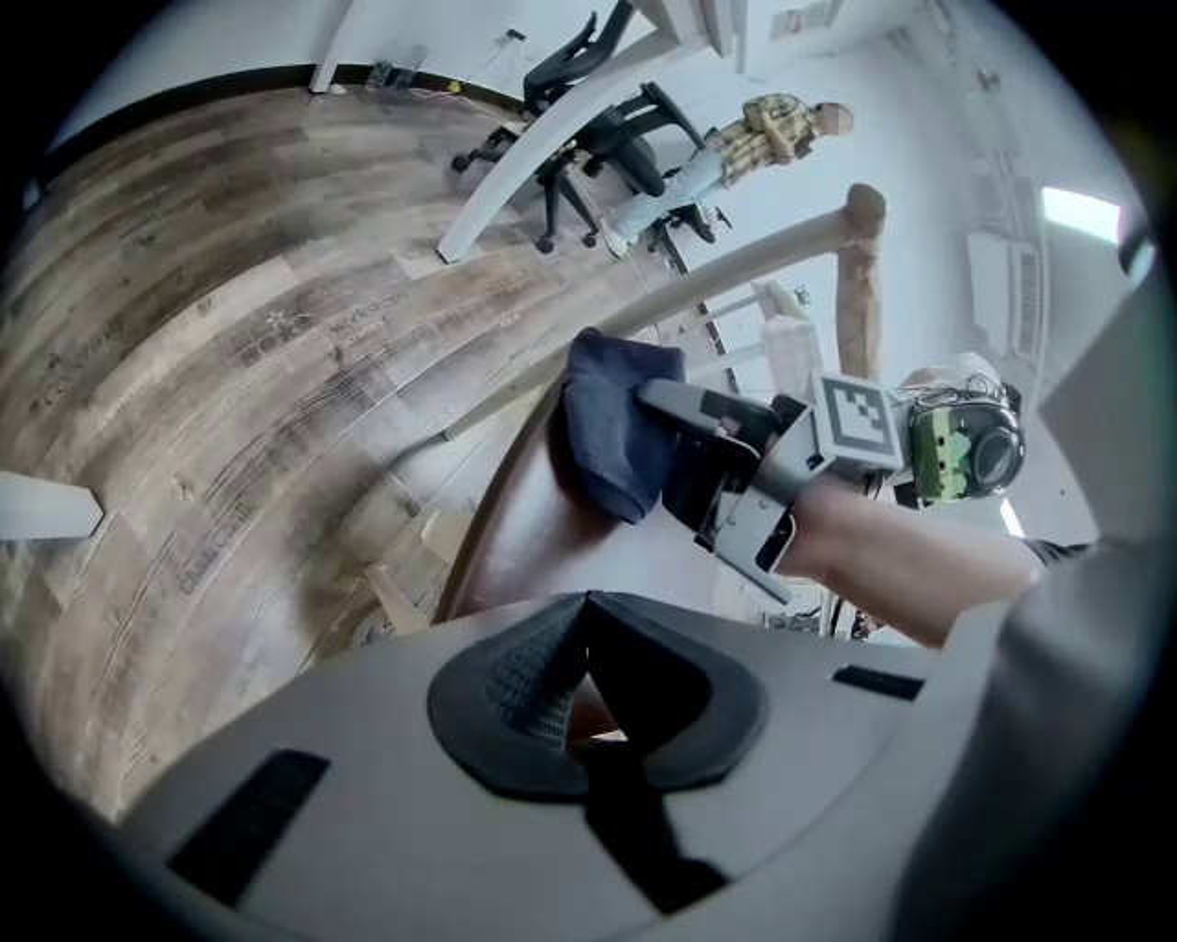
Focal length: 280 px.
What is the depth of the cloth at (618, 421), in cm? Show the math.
Physical size ≈ 14.0 cm
Edges: (609, 511), (627, 341)
Size in pixels = √((627 - 609)² + (511 - 341)²) = 171 px
Distance = focal length × physical size / size in pixels = 280 × 14.0 / 171 = 22.9 cm
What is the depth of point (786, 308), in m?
1.175
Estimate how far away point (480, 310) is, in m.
0.642
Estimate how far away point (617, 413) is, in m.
0.219
